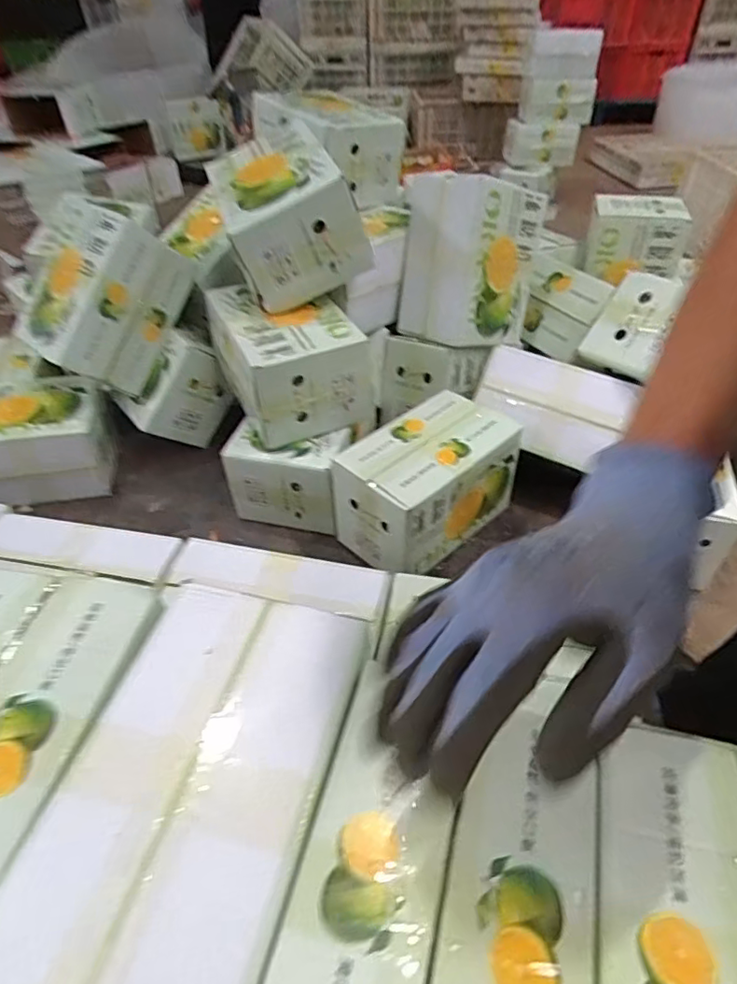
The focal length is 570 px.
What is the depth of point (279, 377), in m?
0.884
